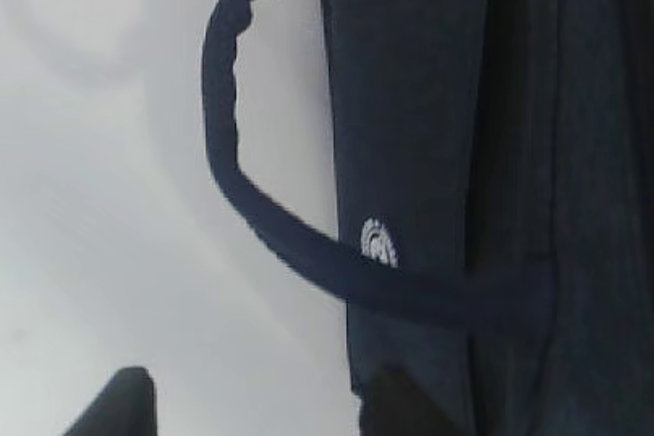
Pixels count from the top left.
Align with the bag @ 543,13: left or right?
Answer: Right.
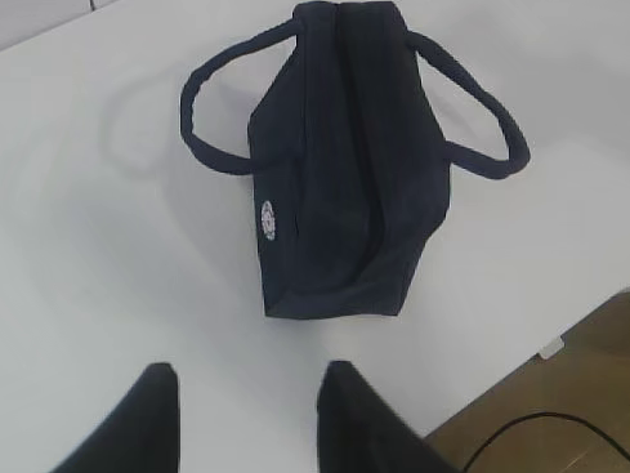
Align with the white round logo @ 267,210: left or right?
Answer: Right.
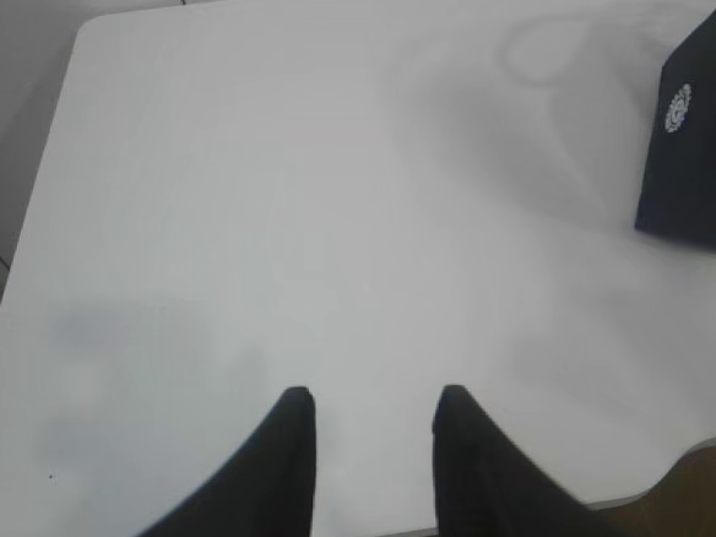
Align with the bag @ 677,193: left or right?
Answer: Right.
